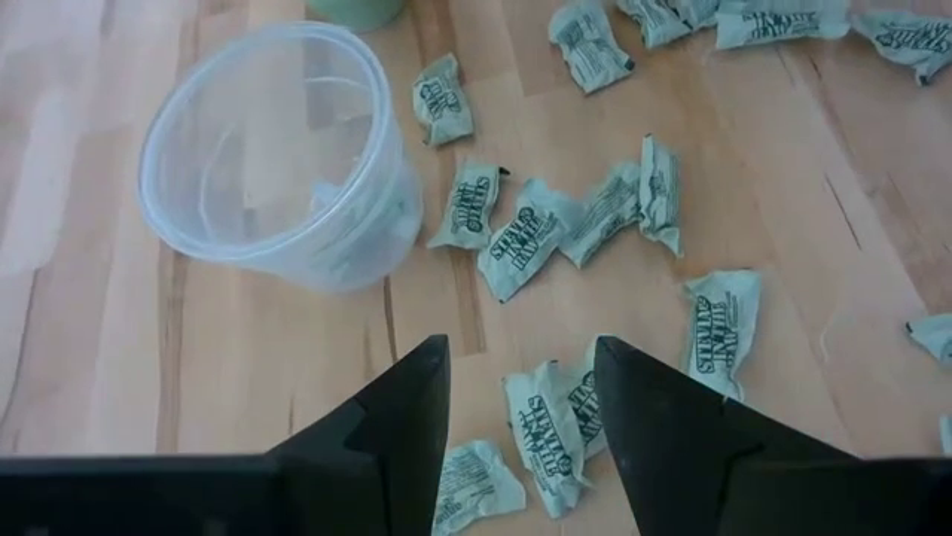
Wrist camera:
compared to the green-and-white sachet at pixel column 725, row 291, the green packet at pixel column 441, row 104 is more to the left in this shot.
Toward the green packet, the green-and-white sachet must move in the image in this vertical direction: up.
